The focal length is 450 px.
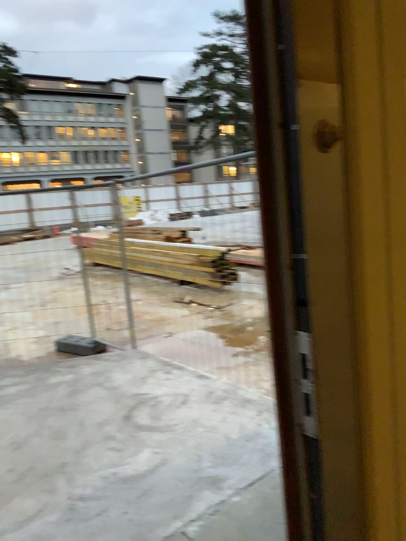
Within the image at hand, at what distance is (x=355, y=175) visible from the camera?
0.98 m

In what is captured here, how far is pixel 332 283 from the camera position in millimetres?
908

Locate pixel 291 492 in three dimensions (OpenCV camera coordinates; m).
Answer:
(0.20, 0.50, 0.98)

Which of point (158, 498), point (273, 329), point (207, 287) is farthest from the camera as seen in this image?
point (207, 287)

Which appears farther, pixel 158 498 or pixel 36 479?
pixel 36 479

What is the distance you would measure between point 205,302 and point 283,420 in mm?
2626

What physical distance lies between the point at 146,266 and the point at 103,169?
96 cm

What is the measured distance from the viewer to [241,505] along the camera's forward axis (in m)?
1.99

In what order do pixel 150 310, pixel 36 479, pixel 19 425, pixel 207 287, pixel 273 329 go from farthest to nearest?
pixel 150 310, pixel 207 287, pixel 19 425, pixel 36 479, pixel 273 329

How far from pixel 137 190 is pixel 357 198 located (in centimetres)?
322

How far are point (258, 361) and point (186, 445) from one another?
1.17m

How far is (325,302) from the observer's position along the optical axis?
35.8 inches

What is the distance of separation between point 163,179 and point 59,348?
213cm

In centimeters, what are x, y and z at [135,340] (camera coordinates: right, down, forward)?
(-68, 77, 456)

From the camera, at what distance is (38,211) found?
4332 mm

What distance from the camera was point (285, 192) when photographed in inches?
33.7

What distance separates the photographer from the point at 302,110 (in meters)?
0.86

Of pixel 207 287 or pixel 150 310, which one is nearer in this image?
pixel 207 287

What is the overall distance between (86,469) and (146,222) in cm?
214

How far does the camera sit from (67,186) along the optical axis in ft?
14.0

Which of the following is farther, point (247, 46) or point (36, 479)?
point (36, 479)

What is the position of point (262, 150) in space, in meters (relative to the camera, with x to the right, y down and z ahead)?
(0.12, -0.22, 0.86)

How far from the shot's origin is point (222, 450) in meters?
2.47
